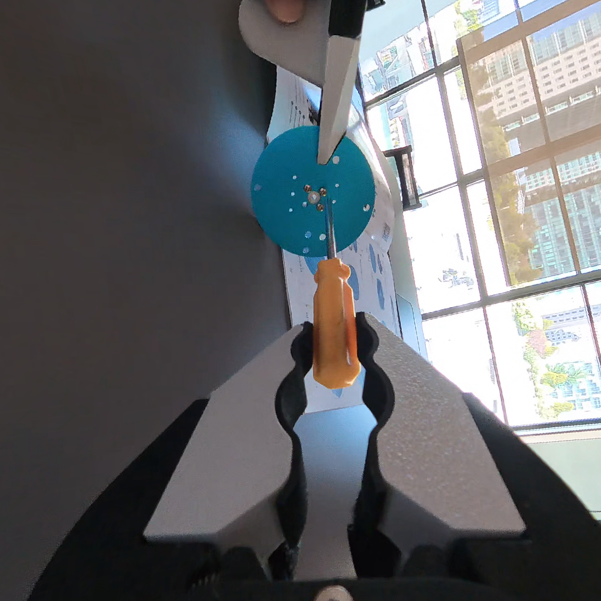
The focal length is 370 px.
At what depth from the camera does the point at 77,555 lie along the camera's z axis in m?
0.059

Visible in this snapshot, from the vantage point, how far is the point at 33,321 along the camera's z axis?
0.127 metres

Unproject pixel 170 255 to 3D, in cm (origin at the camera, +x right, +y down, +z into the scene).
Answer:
(-5.8, -1.8, 18.4)

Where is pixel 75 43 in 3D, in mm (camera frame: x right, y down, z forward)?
(-87, -99, 175)

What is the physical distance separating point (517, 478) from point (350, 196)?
0.212 m

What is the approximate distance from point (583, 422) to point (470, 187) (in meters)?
2.379

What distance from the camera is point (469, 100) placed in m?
3.741

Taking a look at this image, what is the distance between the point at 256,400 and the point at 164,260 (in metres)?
0.109

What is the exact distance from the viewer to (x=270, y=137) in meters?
0.302

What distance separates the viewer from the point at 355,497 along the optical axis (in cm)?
27.6

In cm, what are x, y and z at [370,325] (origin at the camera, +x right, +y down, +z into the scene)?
(2.5, 0.9, 12.3)

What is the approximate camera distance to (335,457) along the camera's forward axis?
0.266 meters

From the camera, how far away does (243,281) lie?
228 mm

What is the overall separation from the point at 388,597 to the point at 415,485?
23 millimetres

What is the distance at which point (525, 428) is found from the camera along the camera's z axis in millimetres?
2888

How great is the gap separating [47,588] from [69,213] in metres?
0.127

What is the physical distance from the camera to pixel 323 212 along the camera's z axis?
10.07 inches
